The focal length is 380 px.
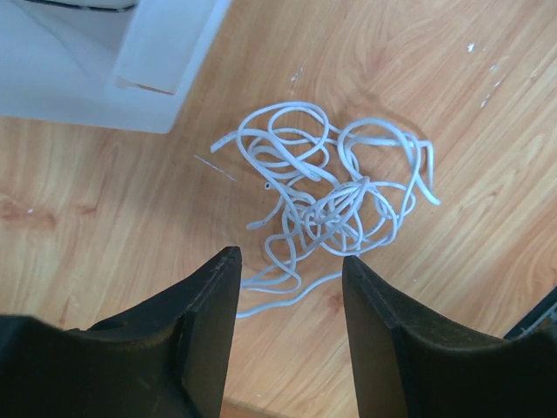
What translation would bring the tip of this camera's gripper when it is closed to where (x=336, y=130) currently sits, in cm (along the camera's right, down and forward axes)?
(2.1, -5.6, 2.1)

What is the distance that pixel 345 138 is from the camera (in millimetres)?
172

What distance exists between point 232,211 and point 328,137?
0.06 m

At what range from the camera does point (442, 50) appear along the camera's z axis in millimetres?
157

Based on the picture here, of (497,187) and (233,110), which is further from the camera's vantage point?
(497,187)

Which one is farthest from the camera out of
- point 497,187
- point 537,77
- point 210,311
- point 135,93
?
point 497,187

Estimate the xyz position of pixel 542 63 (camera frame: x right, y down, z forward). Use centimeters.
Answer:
(11.6, -6.4, 16.0)

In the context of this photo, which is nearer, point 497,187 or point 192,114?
point 192,114

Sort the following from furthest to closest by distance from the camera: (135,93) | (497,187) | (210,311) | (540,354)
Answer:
(497,187), (135,93), (210,311), (540,354)

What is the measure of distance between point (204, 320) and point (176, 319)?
1.1cm

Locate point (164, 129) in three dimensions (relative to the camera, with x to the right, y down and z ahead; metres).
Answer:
(-0.040, -0.028, 0.134)

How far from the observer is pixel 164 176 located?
0.585ft

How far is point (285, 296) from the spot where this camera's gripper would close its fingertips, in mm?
72

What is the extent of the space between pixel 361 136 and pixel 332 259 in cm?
6.9

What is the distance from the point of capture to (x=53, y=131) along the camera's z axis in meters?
0.17

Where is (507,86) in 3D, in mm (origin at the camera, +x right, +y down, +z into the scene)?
(103, -55, 164)

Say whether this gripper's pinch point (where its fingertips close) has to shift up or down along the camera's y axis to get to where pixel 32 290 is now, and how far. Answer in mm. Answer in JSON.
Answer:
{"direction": "down", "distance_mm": 24}

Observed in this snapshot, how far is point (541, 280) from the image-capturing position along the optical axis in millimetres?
217

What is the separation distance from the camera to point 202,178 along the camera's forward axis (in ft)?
0.59

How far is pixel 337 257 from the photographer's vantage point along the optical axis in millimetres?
203

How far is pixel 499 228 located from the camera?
7.83 inches

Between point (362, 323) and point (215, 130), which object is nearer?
point (362, 323)

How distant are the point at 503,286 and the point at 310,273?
4.64 inches

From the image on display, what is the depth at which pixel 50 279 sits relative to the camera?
0.20 meters

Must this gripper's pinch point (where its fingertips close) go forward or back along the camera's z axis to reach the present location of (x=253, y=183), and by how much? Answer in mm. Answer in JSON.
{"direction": "forward", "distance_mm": 32}

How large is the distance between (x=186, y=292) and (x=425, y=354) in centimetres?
6.4
